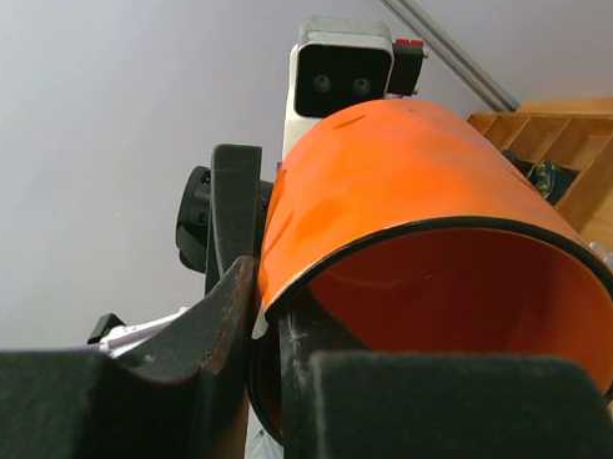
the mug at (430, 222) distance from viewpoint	3.7 inches
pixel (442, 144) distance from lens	4.9 inches
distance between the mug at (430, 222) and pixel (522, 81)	34.7 inches
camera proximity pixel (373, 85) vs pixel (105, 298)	Pixel (373, 85)
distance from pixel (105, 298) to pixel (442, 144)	31.7 inches
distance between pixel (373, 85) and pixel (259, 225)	3.4 inches
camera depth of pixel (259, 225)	7.8 inches
